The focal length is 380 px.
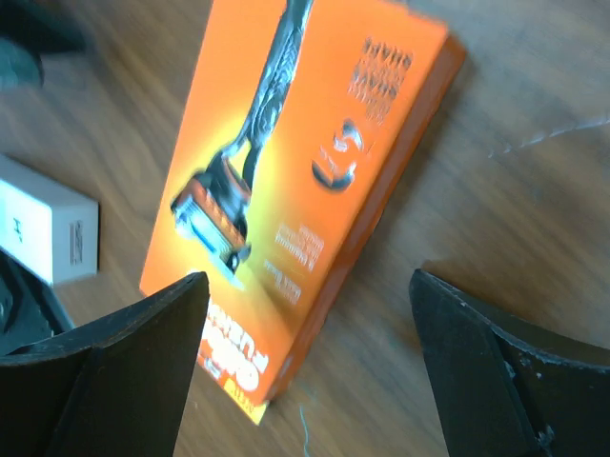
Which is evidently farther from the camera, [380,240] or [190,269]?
[190,269]

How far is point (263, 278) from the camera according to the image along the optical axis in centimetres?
16.6

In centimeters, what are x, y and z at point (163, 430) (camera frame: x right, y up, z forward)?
(-4.2, -5.5, 10.5)

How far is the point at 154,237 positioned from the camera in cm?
20.2

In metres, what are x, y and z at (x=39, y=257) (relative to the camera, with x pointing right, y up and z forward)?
(-0.191, -0.016, 0.259)

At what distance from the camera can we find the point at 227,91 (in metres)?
0.159

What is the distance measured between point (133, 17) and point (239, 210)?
0.147 meters

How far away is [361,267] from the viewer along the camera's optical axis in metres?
0.165

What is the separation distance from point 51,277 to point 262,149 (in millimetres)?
201

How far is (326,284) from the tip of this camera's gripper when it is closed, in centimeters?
0.8

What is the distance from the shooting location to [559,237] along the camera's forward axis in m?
0.125

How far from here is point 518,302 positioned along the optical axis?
0.134m

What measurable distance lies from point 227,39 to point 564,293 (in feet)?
0.527

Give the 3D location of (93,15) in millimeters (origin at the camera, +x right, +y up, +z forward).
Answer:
(-140, 141, 238)

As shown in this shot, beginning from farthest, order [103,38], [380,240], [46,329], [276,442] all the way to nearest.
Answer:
1. [46,329]
2. [103,38]
3. [276,442]
4. [380,240]

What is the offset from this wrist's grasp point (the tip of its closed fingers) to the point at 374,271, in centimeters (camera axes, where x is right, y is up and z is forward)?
(2.8, 0.2, 1.3)

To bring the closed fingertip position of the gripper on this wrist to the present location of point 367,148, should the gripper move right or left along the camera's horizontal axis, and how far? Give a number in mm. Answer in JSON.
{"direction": "right", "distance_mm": 20}

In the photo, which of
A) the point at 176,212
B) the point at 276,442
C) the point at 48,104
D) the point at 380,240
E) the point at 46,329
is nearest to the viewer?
the point at 380,240

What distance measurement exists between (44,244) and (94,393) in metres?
0.230

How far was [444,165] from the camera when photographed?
140 millimetres

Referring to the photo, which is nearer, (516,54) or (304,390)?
(516,54)

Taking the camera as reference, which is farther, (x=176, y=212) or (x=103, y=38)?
(x=103, y=38)

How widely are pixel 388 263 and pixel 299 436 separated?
0.114 metres

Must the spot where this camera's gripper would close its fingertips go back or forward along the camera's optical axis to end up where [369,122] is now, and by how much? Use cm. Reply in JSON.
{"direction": "back", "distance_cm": 2.2}

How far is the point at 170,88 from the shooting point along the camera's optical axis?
21.1 centimetres

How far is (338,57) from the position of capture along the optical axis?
13.0cm

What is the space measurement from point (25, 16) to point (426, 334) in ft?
0.924
